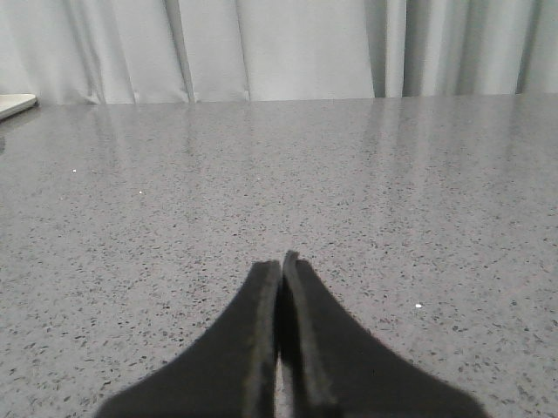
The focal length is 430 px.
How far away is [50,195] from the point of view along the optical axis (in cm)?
37.8

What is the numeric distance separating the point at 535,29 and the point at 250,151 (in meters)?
0.516

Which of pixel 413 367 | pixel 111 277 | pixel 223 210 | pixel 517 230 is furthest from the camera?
pixel 223 210

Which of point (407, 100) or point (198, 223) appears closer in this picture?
point (198, 223)

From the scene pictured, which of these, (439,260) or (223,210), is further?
(223,210)

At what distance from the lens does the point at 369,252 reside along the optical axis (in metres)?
0.276

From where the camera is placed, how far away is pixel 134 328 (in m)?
0.221

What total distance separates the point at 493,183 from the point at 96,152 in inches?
15.90

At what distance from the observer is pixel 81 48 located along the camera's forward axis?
0.667 m

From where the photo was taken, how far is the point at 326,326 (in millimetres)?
82

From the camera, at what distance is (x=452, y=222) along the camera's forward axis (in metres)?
0.309

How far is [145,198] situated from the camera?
363 mm

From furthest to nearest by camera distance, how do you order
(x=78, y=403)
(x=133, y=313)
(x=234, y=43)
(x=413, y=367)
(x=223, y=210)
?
(x=234, y=43)
(x=223, y=210)
(x=133, y=313)
(x=78, y=403)
(x=413, y=367)

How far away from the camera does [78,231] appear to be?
0.317m

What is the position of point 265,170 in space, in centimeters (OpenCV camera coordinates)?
(-1.4, -1.9, 41.2)

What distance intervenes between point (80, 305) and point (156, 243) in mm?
68

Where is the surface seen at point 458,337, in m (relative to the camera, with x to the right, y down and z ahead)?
(0.086, 0.071, 0.207)

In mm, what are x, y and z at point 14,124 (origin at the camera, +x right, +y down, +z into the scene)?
(-367, -90, 596)

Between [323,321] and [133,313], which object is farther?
[133,313]

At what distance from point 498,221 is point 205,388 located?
0.973ft

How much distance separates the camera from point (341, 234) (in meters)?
0.298

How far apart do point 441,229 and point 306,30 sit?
17.16 inches

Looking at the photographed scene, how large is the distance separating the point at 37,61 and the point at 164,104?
0.205 metres
